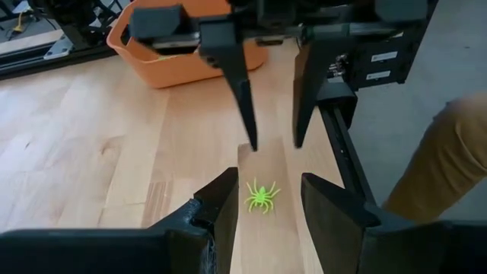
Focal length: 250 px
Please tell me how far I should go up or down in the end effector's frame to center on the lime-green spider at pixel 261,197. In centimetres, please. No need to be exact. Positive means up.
-7
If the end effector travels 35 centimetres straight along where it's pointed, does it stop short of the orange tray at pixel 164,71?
No.
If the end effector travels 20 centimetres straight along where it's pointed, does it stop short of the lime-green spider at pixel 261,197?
No.
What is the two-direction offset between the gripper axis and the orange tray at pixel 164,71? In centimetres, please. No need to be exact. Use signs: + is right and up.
-12, 3
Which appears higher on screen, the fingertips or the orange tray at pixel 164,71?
The orange tray at pixel 164,71.
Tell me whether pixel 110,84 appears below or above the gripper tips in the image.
Above.
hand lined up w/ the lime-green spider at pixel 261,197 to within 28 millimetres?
No.
